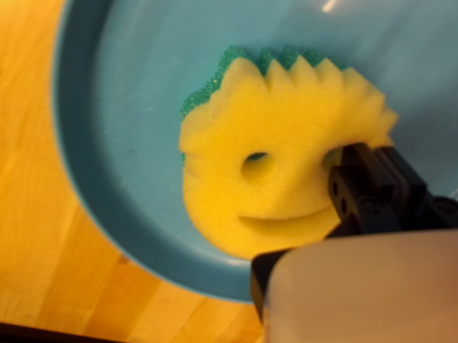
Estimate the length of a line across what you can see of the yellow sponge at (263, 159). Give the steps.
Physical size ≈ 9.6 cm
Edge pixels: (209, 241), (330, 61)
Size in pixels = √((330 − 209)² + (241 − 61)²) = 217 px
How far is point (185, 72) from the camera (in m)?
0.155
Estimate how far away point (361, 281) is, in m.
0.069
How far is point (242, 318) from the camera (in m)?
0.278
